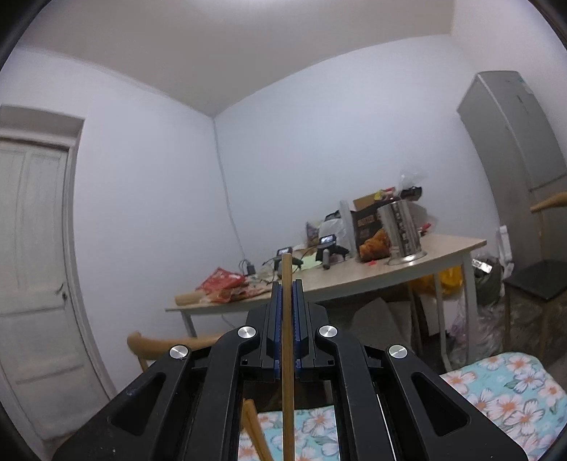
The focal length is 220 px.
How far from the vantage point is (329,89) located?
1.868 metres

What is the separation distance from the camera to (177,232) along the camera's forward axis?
5.427 feet

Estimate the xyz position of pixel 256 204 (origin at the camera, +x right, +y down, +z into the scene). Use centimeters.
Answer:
(-27.1, -26.4, 221.5)

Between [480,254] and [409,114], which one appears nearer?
[480,254]

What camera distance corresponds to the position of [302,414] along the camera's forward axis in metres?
0.320

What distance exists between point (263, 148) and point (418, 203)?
1579 mm

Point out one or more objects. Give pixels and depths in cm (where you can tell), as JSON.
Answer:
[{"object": "cluttered side table", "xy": [356, 274]}, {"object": "metal canister", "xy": [403, 227], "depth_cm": 52.5}, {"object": "door", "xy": [31, 249]}, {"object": "grey fridge", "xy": [516, 140]}]

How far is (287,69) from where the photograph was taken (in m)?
2.003

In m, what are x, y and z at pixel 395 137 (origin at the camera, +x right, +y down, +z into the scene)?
(0.964, -0.812, 1.620)

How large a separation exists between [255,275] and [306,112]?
5.366 ft

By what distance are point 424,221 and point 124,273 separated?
222.6 cm

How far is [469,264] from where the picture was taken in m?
0.426

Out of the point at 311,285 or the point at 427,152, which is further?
the point at 427,152

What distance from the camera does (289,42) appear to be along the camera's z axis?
163.7 cm

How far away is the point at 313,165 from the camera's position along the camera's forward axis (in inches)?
76.86

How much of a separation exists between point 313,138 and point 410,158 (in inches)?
35.66

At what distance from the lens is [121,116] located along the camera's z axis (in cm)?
129.0
